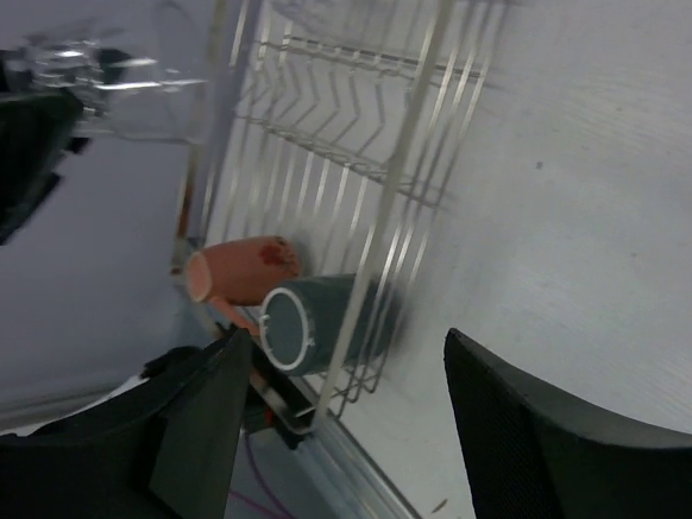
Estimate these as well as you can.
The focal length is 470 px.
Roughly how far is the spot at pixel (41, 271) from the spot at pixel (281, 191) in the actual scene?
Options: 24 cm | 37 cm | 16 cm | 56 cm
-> 37 cm
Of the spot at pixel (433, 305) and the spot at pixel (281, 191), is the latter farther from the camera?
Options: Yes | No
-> Yes
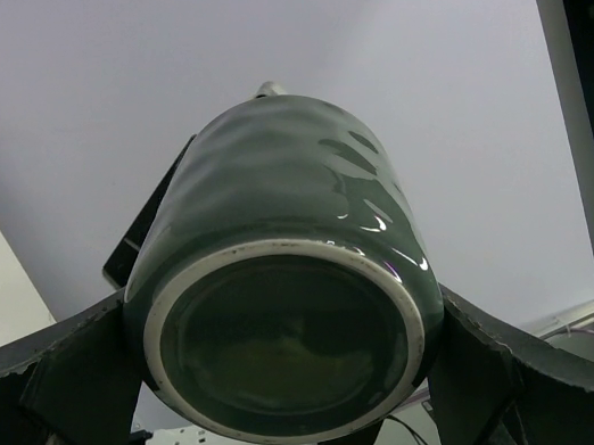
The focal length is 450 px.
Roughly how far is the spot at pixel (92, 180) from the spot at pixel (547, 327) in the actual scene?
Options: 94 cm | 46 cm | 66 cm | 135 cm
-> 94 cm
